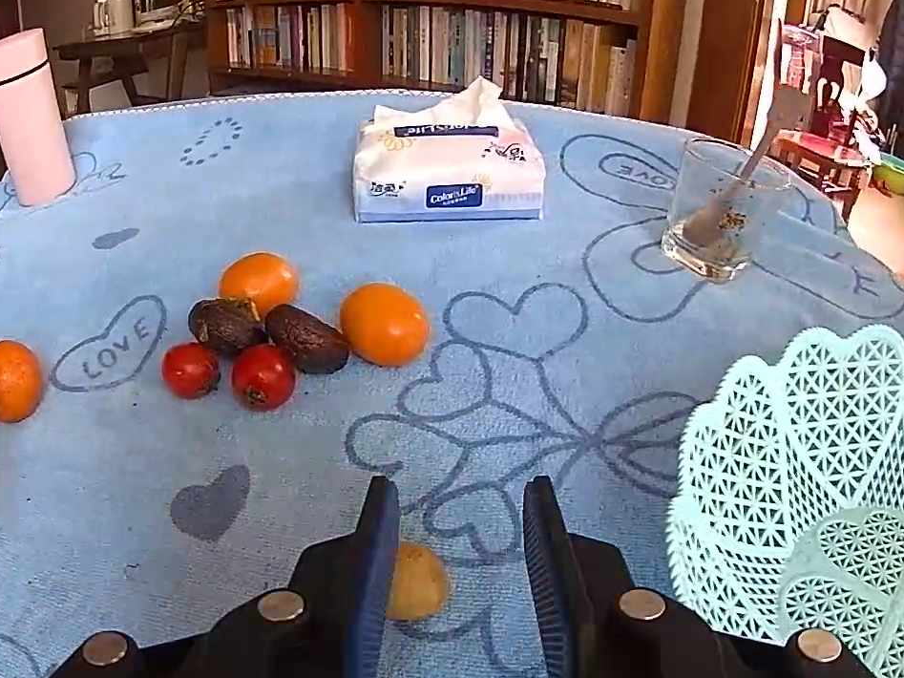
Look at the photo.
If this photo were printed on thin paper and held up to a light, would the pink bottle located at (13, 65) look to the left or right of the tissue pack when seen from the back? right
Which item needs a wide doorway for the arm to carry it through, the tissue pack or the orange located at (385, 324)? the tissue pack
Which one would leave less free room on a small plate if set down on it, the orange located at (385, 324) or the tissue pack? the tissue pack
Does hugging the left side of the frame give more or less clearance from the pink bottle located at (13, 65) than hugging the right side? less
